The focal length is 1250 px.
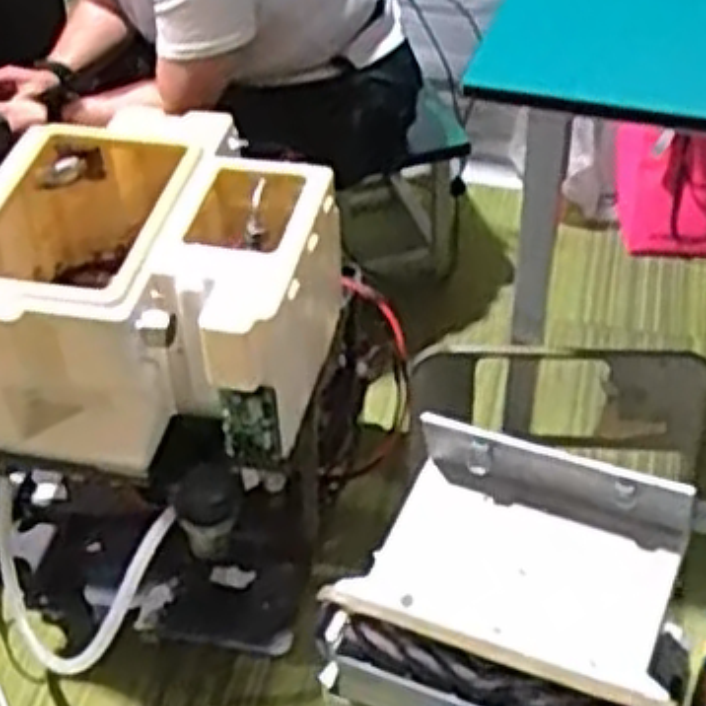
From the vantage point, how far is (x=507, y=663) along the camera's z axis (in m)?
1.11

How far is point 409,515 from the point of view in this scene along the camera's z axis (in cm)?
127.1

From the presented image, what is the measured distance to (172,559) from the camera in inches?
58.02

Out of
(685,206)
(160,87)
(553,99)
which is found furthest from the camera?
(685,206)

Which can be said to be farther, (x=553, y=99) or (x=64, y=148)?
(x=64, y=148)

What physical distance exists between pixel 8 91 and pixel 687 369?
951 mm

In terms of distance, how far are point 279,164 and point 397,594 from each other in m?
0.51

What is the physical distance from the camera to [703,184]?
2019 mm

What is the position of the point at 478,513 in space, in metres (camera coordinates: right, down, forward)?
(0.125, 0.161, 1.258)

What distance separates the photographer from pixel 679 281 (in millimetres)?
2063

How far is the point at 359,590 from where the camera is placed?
46.72 inches

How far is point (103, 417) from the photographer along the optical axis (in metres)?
1.33

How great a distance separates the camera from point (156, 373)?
50.42 inches

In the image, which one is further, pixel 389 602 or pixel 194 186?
pixel 194 186

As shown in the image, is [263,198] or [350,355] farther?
[350,355]

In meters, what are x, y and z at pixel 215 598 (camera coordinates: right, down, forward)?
(-0.167, 0.299, 1.512)

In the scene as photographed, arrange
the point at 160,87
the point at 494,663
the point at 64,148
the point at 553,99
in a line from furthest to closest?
the point at 160,87
the point at 64,148
the point at 553,99
the point at 494,663

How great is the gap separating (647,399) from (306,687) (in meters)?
0.53

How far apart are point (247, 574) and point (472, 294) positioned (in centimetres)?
78.8

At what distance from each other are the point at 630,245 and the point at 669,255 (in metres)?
0.10

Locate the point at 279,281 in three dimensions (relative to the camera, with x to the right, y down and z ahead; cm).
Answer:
(-7.3, -7.1, 122.5)

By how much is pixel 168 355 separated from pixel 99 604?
321mm

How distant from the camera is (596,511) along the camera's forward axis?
1.22 m
